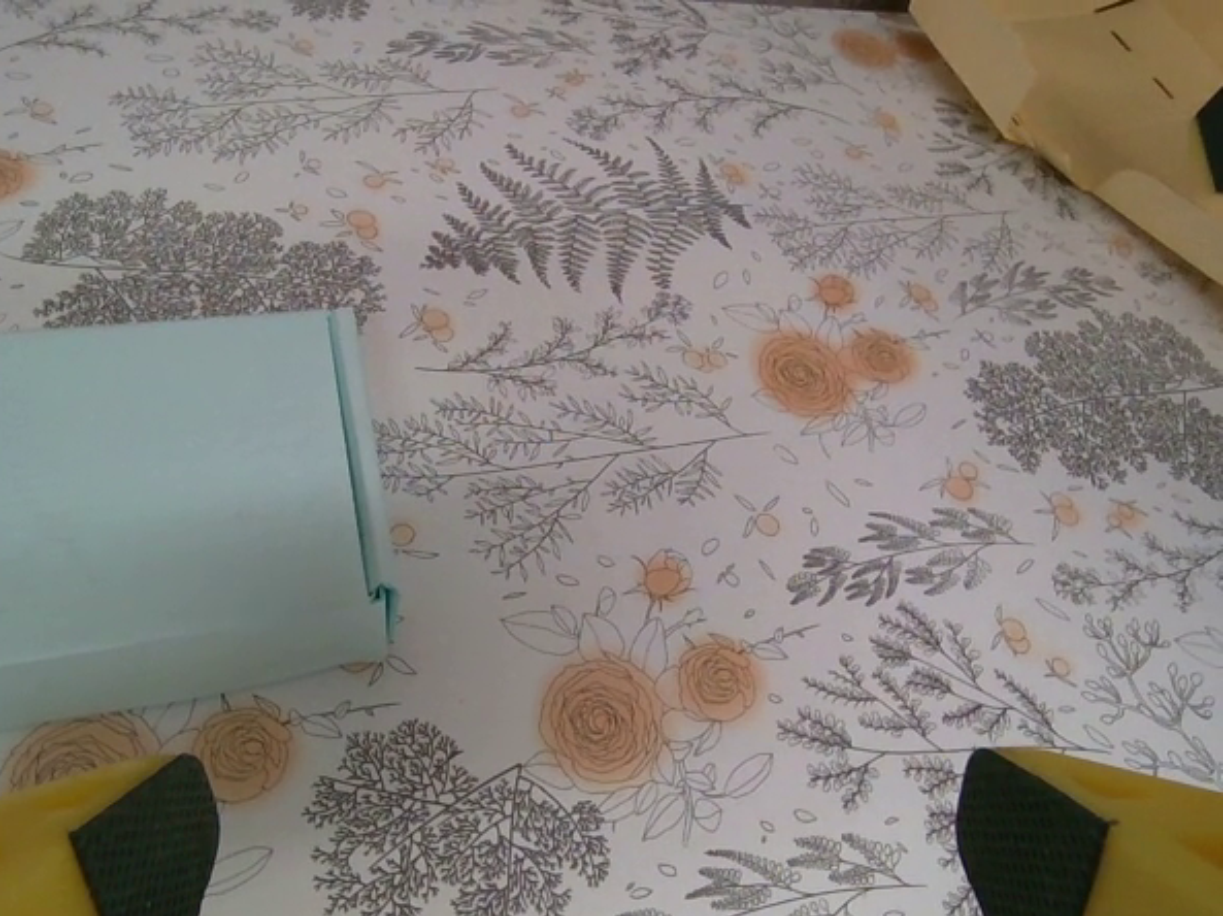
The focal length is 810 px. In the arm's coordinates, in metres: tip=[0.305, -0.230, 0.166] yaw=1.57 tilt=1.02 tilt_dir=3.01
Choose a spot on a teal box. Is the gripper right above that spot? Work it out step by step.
Teal box: pixel (143, 506)
Where the gripper would land: (468, 904)
Gap right in the picture ≈ -0.096 m
Gap up in the picture ≈ 0.090 m
Picture right, in the arm's axes = (cos(yaw), sin(yaw)) = (cos(1.57), sin(1.57)) = (0.001, 1.000)
Picture up, in the arm's axes = (-sin(yaw), cos(yaw)) = (-1.000, 0.001)
Move = gap right * picture right + gap up * picture up = -0.096 * (0.001, 1.000) + 0.090 * (-1.000, 0.001) = (-0.090, -0.096) m
New position = tip + move = (0.305, -0.230) + (-0.090, -0.096) = (0.215, -0.326) m
Length of the move = sqrt((-0.090)^2 + (-0.096)^2) = 0.132 m
Lined up (within 0.02 m)? 0.132 >= 0.02, so no
